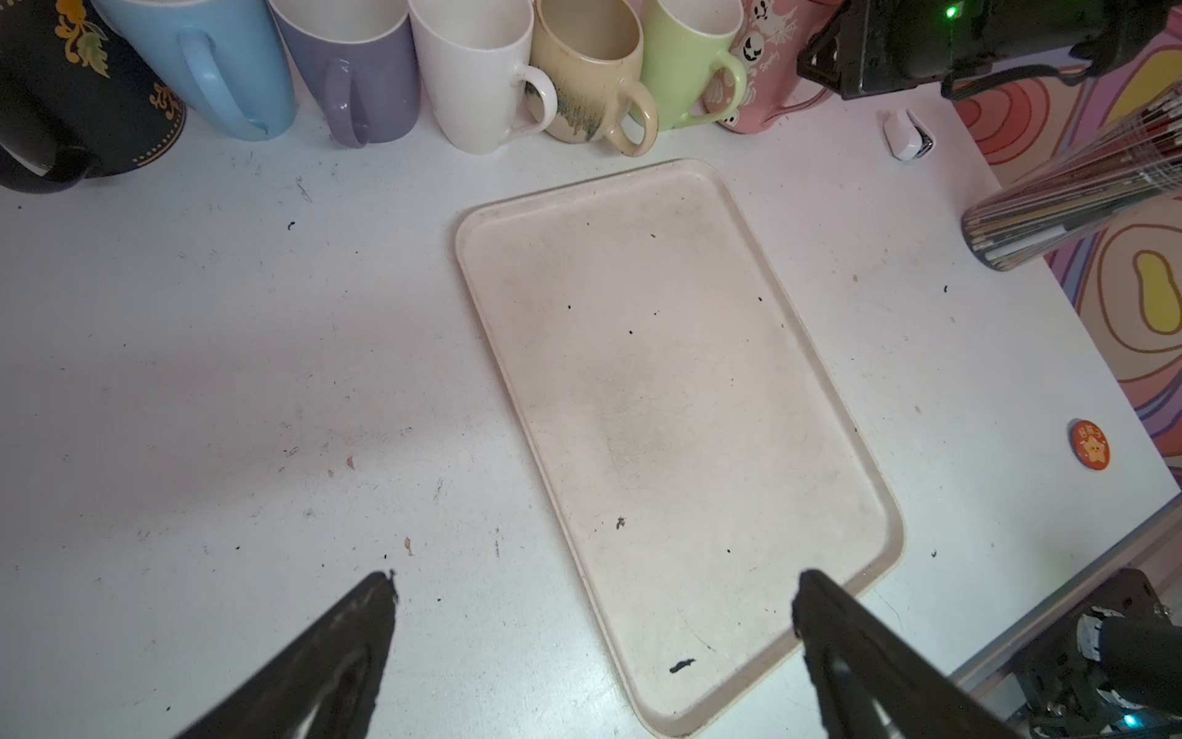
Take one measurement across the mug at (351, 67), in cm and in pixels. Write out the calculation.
Actual size ≈ 7.5 cm
Edges: (302, 76), (414, 58)
Apparent size = √((414 - 302)² + (76 - 58)²) = 113 px
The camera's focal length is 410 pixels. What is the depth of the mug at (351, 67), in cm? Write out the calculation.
Depth = focal length · actual size / apparent size = 410 · 7.5 / 113 = 27.2 cm
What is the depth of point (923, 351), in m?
0.426
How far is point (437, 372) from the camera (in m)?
0.302
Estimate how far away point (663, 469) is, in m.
0.321
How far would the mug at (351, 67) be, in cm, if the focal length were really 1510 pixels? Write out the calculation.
Depth = focal length · actual size / apparent size = 1510 · 7.5 / 113 = 100.2 cm
